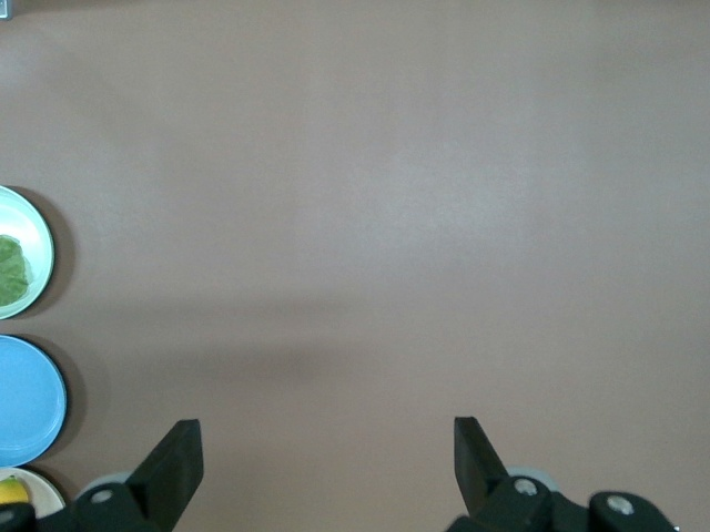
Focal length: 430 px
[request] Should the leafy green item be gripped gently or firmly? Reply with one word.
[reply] Gently
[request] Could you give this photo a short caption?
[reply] Plates beside a robot gripper
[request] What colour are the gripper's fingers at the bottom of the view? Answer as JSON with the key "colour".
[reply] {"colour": "black"}
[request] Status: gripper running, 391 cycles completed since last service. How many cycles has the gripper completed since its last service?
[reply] The gripper has completed 391 cycles since its last service.
[request] Depth of the spot at (182, 381) from the viewer?
[reply] 0.637 meters from the camera.
